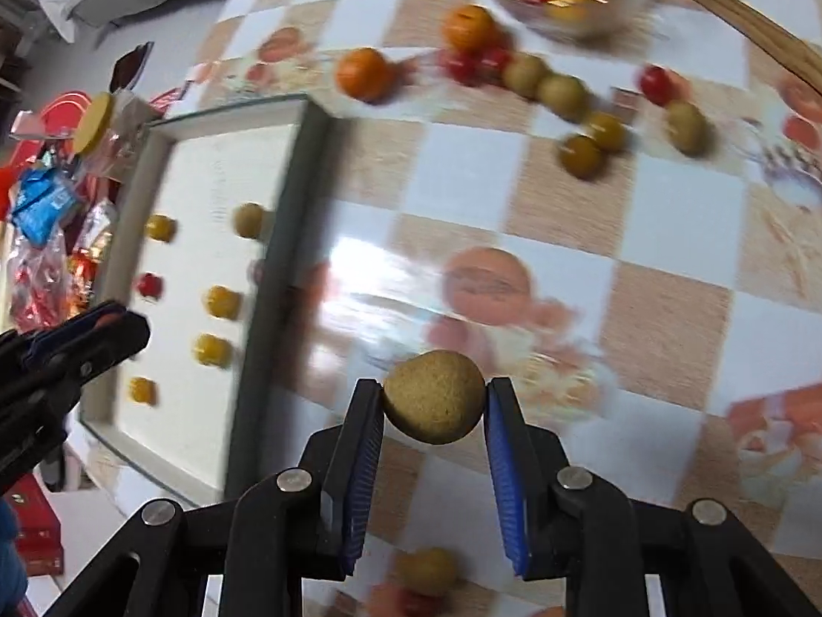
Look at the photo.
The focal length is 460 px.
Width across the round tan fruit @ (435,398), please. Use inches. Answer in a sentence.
The real-world width of the round tan fruit @ (435,398) is close to 1.0 in.
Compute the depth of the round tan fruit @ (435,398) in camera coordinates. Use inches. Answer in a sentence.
The image puts the round tan fruit @ (435,398) at a depth of 4.3 in.
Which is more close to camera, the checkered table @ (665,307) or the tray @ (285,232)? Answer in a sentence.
In the depth comparison of the checkered table @ (665,307) and the tray @ (285,232), the closer one is the checkered table.
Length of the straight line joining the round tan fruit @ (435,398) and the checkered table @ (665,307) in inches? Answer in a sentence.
A string stretched from the round tan fruit @ (435,398) to the checkered table @ (665,307) would measure 6.1 in.
